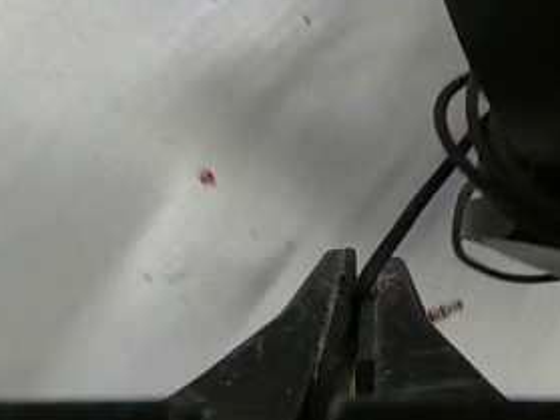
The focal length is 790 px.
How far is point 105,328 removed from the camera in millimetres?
214

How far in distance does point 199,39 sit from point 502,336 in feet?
0.478

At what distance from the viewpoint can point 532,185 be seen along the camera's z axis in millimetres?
130

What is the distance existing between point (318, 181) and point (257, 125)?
0.082ft

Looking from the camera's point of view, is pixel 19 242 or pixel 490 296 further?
pixel 490 296

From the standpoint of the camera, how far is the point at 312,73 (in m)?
0.227

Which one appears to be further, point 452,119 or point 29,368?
point 452,119

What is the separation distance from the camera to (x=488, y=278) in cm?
26.4

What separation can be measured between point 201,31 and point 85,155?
0.145 feet

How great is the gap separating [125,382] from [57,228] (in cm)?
4.6

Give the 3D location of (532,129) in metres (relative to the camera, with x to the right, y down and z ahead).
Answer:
(0.036, -0.012, 0.109)

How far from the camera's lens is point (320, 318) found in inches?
4.25

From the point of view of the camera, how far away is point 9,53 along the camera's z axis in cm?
19.5

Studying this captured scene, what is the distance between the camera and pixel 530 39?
3.67 inches

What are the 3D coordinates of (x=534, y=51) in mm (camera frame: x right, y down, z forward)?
(32, -20, 94)

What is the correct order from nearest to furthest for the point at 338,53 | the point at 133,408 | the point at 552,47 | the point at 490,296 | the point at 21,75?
1. the point at 133,408
2. the point at 552,47
3. the point at 21,75
4. the point at 338,53
5. the point at 490,296

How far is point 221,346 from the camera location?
228mm

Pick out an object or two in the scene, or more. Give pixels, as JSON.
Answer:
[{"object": "thin cable", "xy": [406, 214]}]
